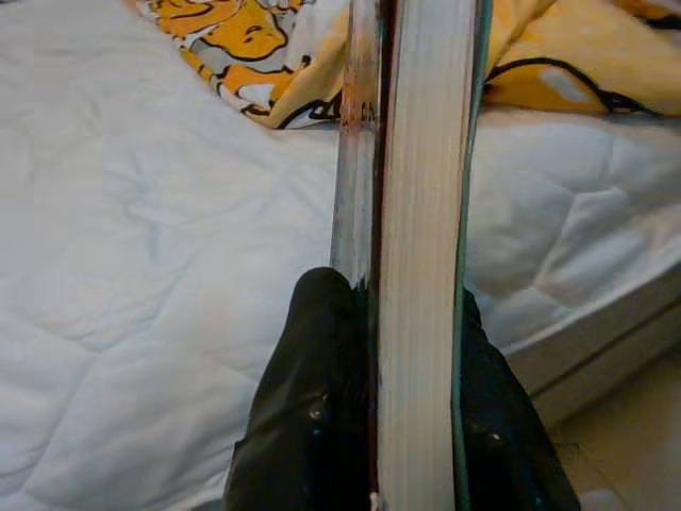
Q: Along the viewing direction, how far away is the spot at pixel x=560, y=228?
A: 14.5 inches.
Q: Give me the depth of the spot at pixel x=278, y=70.
A: 19.3 inches.
Q: Which has more distance from the camera: the spot at pixel x=585, y=111 or the spot at pixel x=114, y=317?
A: The spot at pixel x=585, y=111.
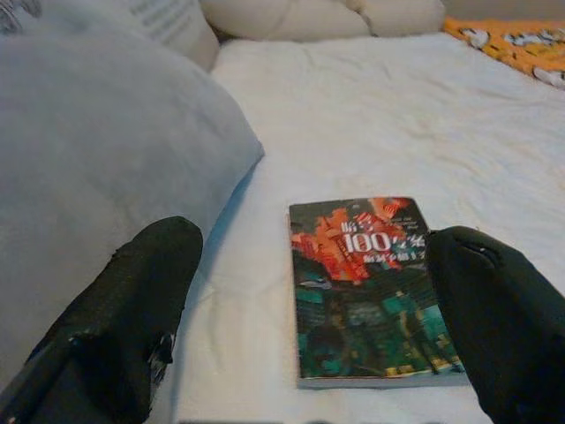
Q: Along the viewing direction, how far away is the spot at pixel x=265, y=71?
A: 32.3 inches.
Q: Give me the depth of the spot at pixel x=301, y=234.
A: 14.8 inches.
Q: Which has more distance from the camera: the spot at pixel x=425, y=173 or the spot at pixel x=146, y=267?
A: The spot at pixel x=425, y=173.
